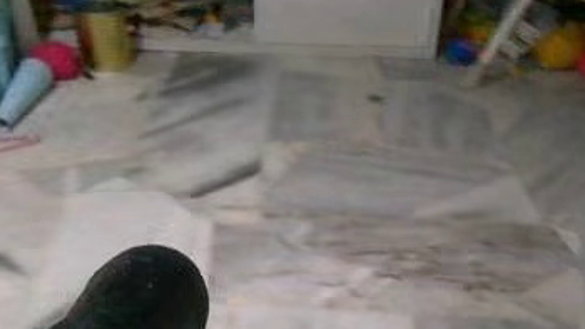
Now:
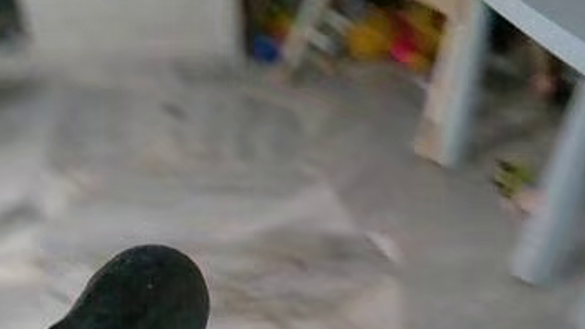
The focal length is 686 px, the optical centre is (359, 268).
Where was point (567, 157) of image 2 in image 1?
out of view
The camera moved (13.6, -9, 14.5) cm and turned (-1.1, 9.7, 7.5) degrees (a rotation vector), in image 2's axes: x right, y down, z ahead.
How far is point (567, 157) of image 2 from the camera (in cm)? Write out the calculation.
Match in image 1: out of view, so can't triangulate
Depth ≈ 116.6 cm
